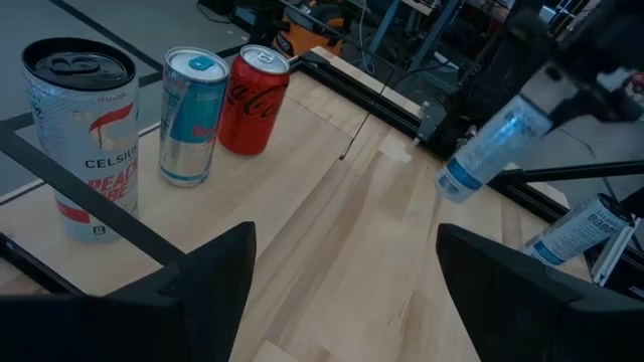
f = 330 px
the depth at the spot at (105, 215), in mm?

156 mm

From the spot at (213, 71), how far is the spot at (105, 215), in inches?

6.6 in

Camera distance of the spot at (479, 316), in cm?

8.4 cm

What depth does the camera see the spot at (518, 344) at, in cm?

7.1 cm

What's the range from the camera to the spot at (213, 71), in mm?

280 mm

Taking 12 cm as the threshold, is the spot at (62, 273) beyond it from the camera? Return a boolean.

true

